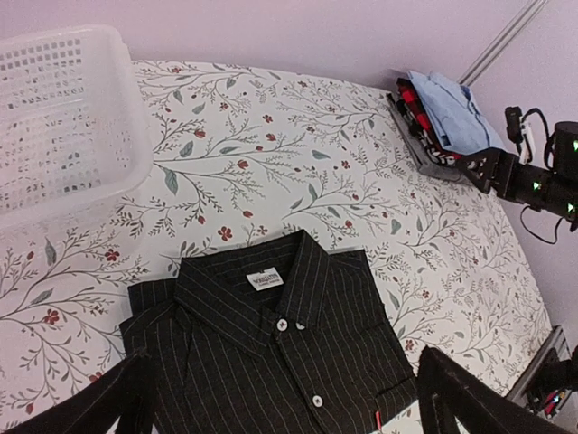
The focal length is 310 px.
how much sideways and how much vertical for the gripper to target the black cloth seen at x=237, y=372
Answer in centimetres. 4.3 centimeters to the left; 14.3 centimeters down
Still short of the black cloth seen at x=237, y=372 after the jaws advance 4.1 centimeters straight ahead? yes
